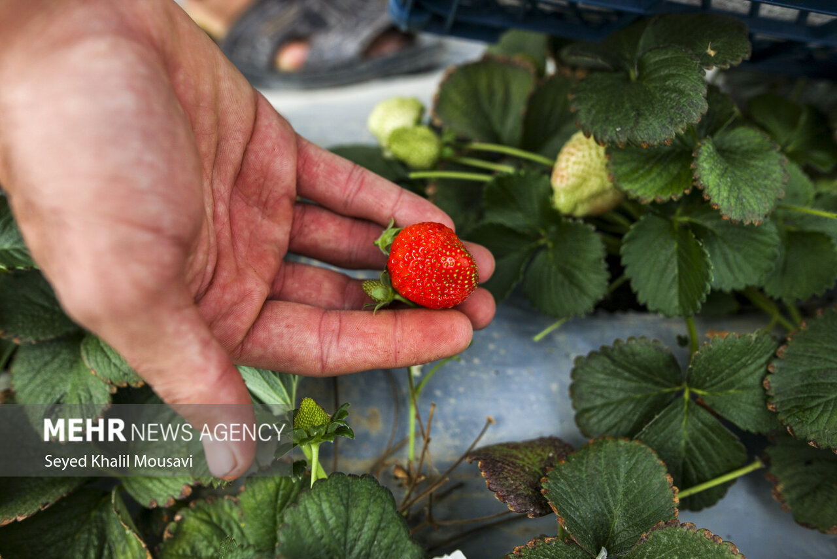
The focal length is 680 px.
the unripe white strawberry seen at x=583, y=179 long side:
33 millimetres
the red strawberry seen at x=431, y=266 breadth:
30 millimetres
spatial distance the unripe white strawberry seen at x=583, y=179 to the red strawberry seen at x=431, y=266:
86 millimetres
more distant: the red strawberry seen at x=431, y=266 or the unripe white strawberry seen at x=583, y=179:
the unripe white strawberry
